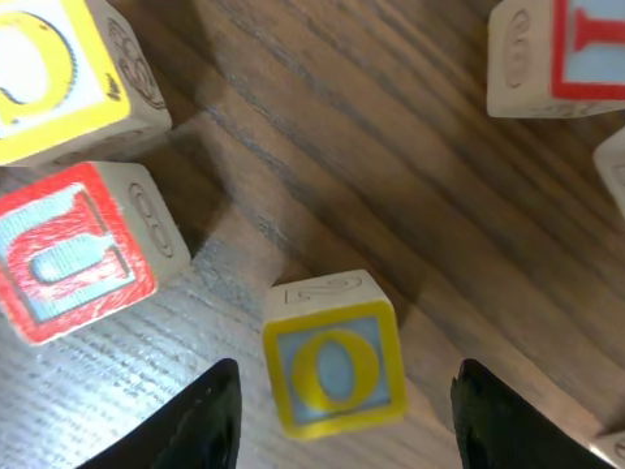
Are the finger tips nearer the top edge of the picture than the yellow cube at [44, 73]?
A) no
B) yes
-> A)
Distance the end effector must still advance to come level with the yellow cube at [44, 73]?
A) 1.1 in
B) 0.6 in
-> B)
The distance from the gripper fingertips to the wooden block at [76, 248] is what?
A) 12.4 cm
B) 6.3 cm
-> B)
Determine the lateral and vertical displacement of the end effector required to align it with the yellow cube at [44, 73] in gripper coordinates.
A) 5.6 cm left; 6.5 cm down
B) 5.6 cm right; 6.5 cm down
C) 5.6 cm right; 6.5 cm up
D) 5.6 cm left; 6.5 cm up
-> D)
